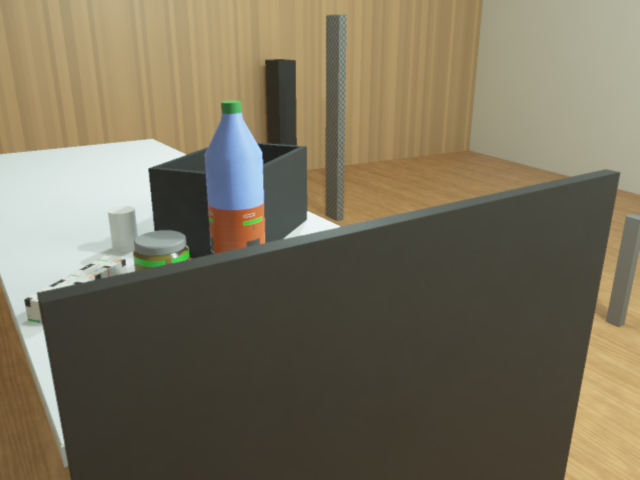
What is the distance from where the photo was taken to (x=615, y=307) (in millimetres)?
2221

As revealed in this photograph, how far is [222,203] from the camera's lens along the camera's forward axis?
88.3cm

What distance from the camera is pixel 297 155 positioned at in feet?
4.049

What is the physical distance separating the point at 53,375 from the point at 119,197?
1162 millimetres

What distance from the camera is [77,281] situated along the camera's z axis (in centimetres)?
92.2

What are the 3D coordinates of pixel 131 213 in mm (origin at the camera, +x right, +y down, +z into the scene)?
(-366, -51, 1128)

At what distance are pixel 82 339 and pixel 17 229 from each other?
3.261 feet

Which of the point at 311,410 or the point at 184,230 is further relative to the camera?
the point at 184,230

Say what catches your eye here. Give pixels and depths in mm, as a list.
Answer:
- cylinder (122, 228): 1124 mm

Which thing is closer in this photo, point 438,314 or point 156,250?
point 438,314

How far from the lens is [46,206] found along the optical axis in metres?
1.434

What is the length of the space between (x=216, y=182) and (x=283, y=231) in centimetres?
35.2

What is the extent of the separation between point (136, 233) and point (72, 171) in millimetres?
770

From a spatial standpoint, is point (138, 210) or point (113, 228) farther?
point (138, 210)

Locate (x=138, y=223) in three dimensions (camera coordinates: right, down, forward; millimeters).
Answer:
(-410, -37, 1311)

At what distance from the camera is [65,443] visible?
1.442 feet

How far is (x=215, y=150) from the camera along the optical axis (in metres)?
0.866

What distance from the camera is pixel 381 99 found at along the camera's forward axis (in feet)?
15.791
